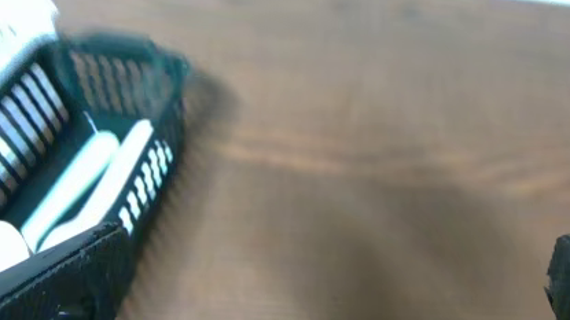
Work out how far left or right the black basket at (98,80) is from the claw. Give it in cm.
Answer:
Left: 20.6 cm.
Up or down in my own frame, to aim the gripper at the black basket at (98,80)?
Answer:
Down.
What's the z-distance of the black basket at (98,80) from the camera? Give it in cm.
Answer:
About 37.9 cm.
